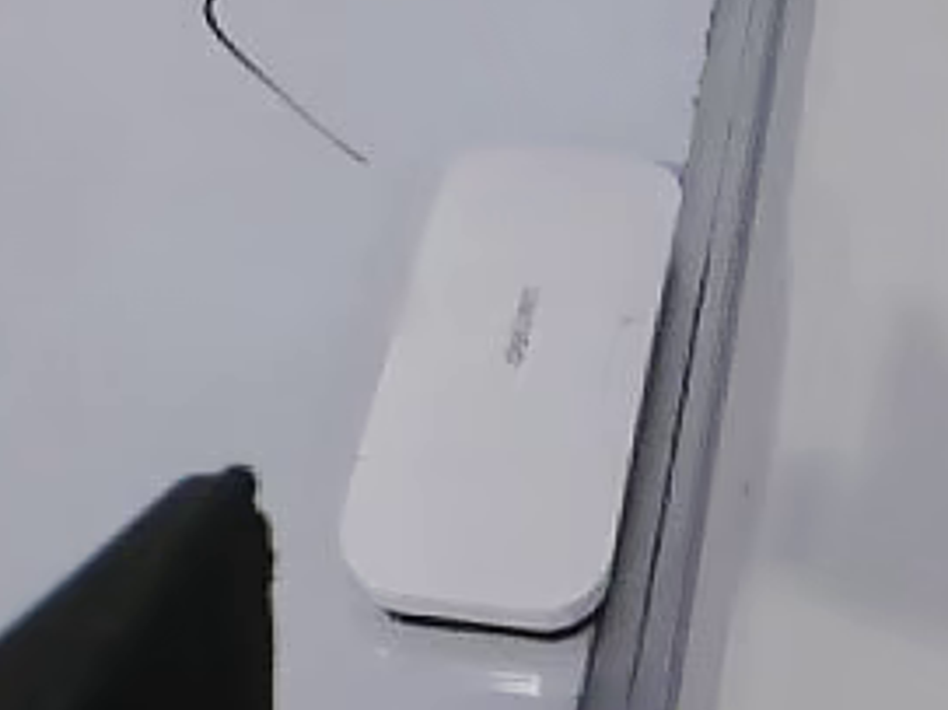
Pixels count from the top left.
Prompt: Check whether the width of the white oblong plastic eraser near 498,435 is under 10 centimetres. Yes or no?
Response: yes

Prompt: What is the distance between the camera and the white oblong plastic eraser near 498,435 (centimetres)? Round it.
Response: 39 centimetres

